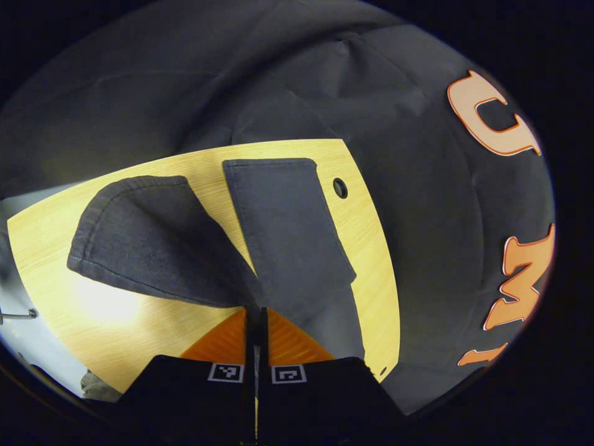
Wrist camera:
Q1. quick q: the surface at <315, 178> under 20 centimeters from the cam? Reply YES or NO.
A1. NO.

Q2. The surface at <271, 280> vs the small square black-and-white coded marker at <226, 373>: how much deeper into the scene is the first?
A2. 24.8 centimeters behind.

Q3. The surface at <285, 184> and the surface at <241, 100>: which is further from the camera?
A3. The surface at <241, 100>, by depth.

